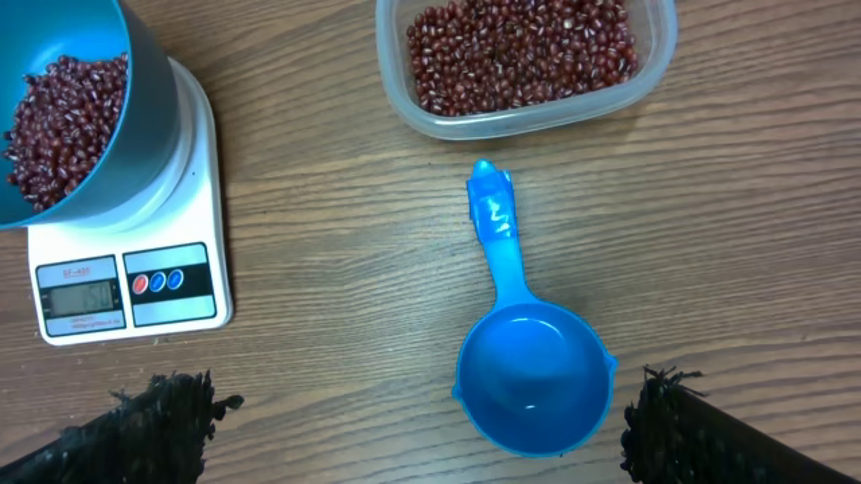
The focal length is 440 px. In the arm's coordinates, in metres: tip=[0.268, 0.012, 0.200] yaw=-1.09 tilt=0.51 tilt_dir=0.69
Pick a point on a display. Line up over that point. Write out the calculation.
Display: pixel (85, 297)
Going straight down, the gripper lands at: (462, 312)
Error right in the image: about -0.283 m
Error up in the image: about 0.007 m
Image right, in the arm's axes = (cos(yaw), sin(yaw)) = (cos(-1.09), sin(-1.09)) = (0.462, -0.887)
Image up, in the arm's axes = (-sin(yaw), cos(yaw)) = (0.887, 0.462)
Move = error right * image right + error up * image up = -0.283 * (0.462, -0.887) + 0.007 * (0.887, 0.462) = (-0.125, 0.254) m
New position = tip + move = (0.268, 0.012) + (-0.125, 0.254) = (0.143, 0.266) m
Distance to move = sqrt((-0.125)^2 + 0.254^2) = 0.283 m
Lined up already (within 0.02 m)? 0.283 >= 0.02, so no
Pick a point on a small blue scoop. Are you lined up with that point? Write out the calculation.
Small blue scoop: pixel (536, 365)
Going straight down, the gripper lands at: (462, 312)
Error right in the image: about 0.048 m
Error up in the image: about -0.032 m
Image right, in the arm's axes = (cos(yaw), sin(yaw)) = (cos(-1.09), sin(-1.09)) = (0.462, -0.887)
Image up, in the arm's axes = (-sin(yaw), cos(yaw)) = (0.887, 0.462)
Move = error right * image right + error up * image up = 0.048 * (0.462, -0.887) + (-0.032) * (0.887, 0.462) = (-0.006, -0.057) m
New position = tip + move = (0.268, 0.012) + (-0.006, -0.057) = (0.262, -0.045) m
Distance to move = sqrt((-0.006)^2 + (-0.057)^2) = 0.057 m
Lined up (within 0.02 m)? 0.057 >= 0.02, so no
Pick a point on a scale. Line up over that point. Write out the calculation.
Scale: pixel (129, 262)
Going straight down, the gripper lands at: (462, 312)
Error right in the image: about -0.245 m
Error up in the image: about 0.033 m
Image right, in the arm's axes = (cos(yaw), sin(yaw)) = (cos(-1.09), sin(-1.09)) = (0.462, -0.887)
Image up, in the arm's axes = (-sin(yaw), cos(yaw)) = (0.887, 0.462)
Move = error right * image right + error up * image up = -0.245 * (0.462, -0.887) + 0.033 * (0.887, 0.462) = (-0.084, 0.233) m
New position = tip + move = (0.268, 0.012) + (-0.084, 0.233) = (0.184, 0.245) m
Distance to move = sqrt((-0.084)^2 + 0.233^2) = 0.248 m
Lined up already (within 0.02 m)? 0.248 >= 0.02, so no
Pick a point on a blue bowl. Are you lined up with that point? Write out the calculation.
Blue bowl: pixel (85, 28)
Going straight down, the gripper lands at: (462, 312)
Error right in the image: about -0.260 m
Error up in the image: about 0.195 m
Image right, in the arm's axes = (cos(yaw), sin(yaw)) = (cos(-1.09), sin(-1.09)) = (0.462, -0.887)
Image up, in the arm's axes = (-sin(yaw), cos(yaw)) = (0.887, 0.462)
Move = error right * image right + error up * image up = -0.260 * (0.462, -0.887) + 0.195 * (0.887, 0.462) = (0.053, 0.321) m
New position = tip + move = (0.268, 0.012) + (0.053, 0.321) = (0.321, 0.333) m
Distance to move = sqrt(0.053^2 + 0.321^2) = 0.325 m
Lined up (within 0.02 m)? 0.325 >= 0.02, so no
